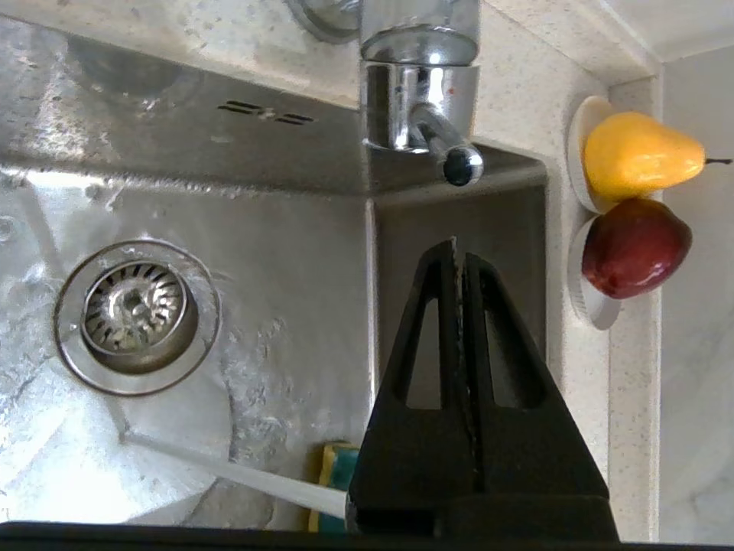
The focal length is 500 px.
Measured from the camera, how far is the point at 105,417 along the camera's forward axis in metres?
0.39

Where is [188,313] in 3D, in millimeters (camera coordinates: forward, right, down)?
(429, -149, 32)

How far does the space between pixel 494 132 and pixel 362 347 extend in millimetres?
289

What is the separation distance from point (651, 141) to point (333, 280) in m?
0.33

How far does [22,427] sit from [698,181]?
594 millimetres

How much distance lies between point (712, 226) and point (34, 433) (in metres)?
0.58

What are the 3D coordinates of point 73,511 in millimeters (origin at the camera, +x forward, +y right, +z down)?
(372, -212, 171)

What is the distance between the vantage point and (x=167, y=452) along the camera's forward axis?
393 mm

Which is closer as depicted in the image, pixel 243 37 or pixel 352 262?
pixel 243 37

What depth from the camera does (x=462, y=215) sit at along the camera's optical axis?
500 mm

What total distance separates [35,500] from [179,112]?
0.29m

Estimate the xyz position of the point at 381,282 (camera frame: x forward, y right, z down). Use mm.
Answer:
(575, 18, 8)

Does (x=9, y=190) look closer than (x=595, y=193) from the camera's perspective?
Yes

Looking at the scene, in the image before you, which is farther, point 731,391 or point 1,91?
point 731,391

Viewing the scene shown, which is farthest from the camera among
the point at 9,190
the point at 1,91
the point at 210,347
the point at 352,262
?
the point at 352,262

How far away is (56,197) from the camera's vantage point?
0.37 meters

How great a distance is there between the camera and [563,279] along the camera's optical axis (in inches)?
17.23

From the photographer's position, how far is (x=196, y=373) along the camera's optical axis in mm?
431

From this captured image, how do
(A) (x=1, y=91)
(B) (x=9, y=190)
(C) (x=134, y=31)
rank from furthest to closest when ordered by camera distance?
(B) (x=9, y=190) > (A) (x=1, y=91) > (C) (x=134, y=31)

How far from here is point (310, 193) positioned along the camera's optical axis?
20.28 inches

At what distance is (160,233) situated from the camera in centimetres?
41.5

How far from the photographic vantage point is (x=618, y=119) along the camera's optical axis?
449mm

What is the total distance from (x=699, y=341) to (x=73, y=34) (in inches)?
20.66
